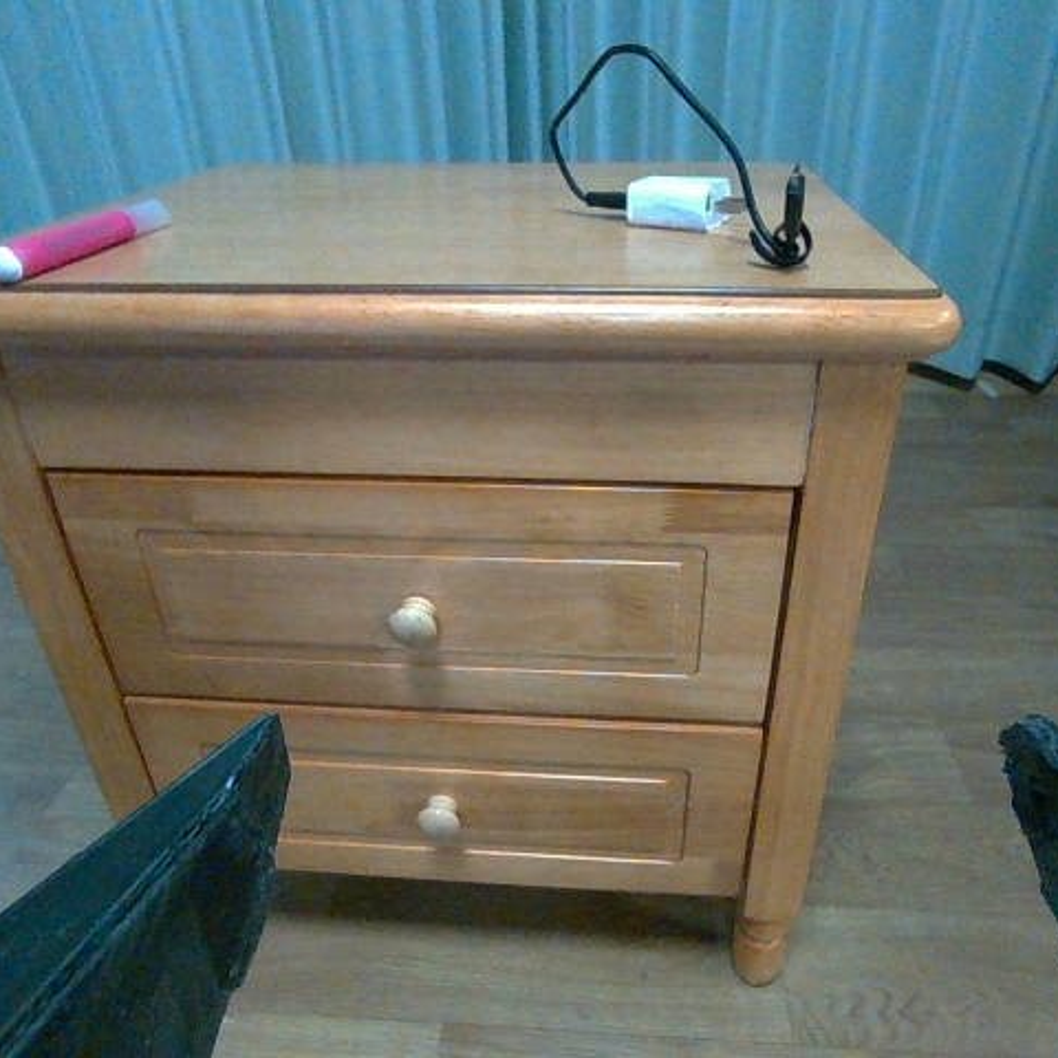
- How far away from the viewer does the round knob at (439, 821) sit? Spell it out.
- Fifty-one centimetres.
- Give me the depth of the drawer at (576, 600). Spell it out.
- Forty-four centimetres.
- Guess the length of the drawer at (576, 600). Spell it out.
- Thirty-six centimetres.
- Work out how far the drawer at (576, 600) is from the round knob at (439, 821). Spell it out.
- Seventeen centimetres.
